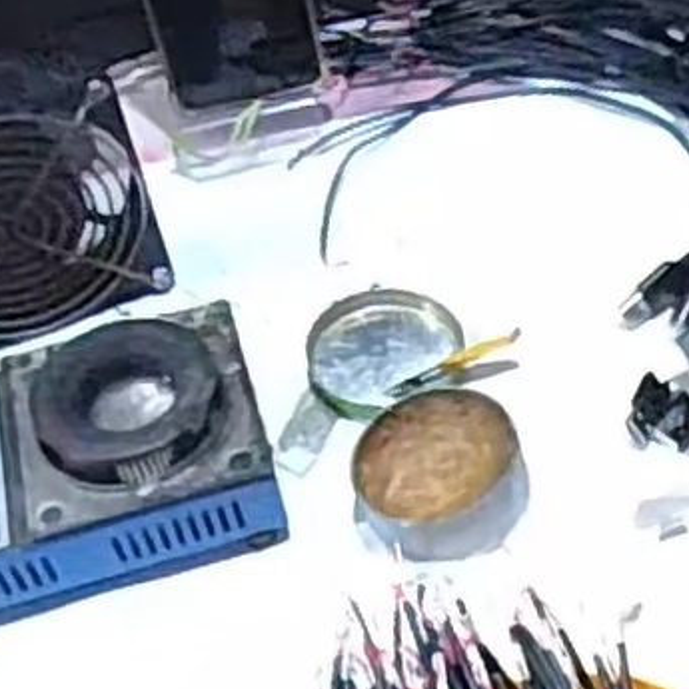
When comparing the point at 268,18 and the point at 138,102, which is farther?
the point at 138,102

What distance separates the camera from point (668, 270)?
55.4 cm

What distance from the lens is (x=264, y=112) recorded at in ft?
2.163

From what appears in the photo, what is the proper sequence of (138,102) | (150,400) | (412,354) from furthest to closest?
(138,102) > (412,354) > (150,400)

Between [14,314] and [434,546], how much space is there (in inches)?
8.79

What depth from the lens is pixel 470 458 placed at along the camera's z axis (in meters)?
0.494

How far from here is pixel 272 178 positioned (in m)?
0.654

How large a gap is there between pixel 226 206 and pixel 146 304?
0.075 meters

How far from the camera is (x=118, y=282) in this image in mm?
594

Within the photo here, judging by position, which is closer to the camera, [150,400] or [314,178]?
[150,400]

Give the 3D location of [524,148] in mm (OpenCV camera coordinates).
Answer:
(88, -96, 639)

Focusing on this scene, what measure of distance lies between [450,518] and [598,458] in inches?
2.64

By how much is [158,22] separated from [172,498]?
10.18 inches

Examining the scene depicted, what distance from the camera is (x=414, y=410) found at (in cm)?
50.8

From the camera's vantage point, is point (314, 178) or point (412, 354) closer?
point (412, 354)

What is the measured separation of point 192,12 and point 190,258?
117 mm

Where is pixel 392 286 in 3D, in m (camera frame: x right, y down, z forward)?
(0.022, -0.026, 0.595)

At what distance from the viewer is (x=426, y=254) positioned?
1.993 feet

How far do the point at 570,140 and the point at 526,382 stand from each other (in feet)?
0.504

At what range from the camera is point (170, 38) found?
0.635 m

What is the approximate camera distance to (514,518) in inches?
19.12

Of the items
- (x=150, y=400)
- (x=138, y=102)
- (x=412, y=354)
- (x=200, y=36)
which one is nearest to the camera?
(x=150, y=400)

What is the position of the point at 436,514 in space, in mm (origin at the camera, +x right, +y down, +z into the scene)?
(35, 64, 488)
